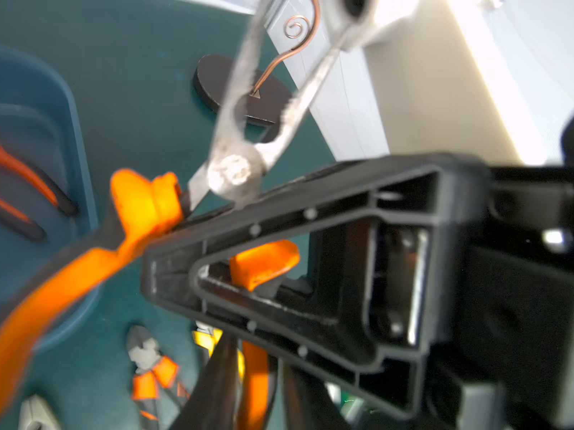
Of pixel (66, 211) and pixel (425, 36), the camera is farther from pixel (66, 211).
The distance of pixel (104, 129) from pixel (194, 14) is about 321 millimeters.
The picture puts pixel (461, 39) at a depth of 61 millimeters.
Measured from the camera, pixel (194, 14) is 449 millimeters away.
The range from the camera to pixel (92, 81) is 289 millimeters.
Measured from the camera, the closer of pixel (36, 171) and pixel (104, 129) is pixel (36, 171).
